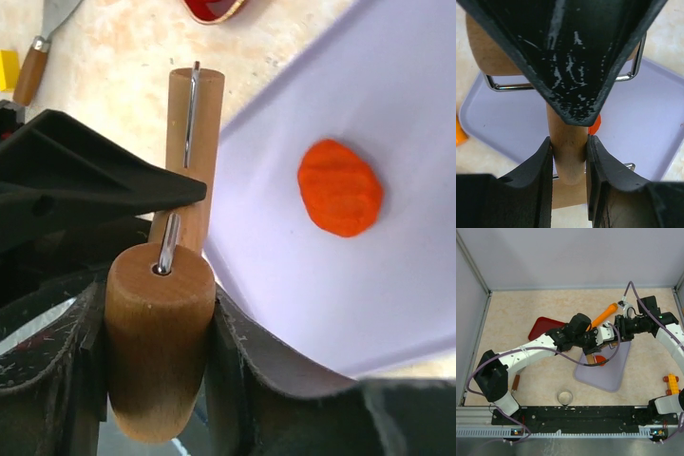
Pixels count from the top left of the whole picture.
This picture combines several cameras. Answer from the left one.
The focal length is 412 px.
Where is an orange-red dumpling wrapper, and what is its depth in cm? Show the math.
Pixel: (339, 187)
Edge pixels: (304, 157), (372, 225)
Apparent size = sqrt((372 - 304)**2 + (225 - 157)**2) = 96 px
True size ~ 6.7 cm
Depth = focal length * true size / apparent size = 412 * 6.7 / 96 = 28.8 cm
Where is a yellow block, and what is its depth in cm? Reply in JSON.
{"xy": [6, 69], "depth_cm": 54.6}
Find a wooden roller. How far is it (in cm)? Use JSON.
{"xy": [158, 323], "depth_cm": 10.5}
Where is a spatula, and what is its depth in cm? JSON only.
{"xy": [37, 52], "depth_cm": 50.2}
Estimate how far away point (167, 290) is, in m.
0.107
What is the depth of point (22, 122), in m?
0.177
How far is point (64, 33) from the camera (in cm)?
48.3
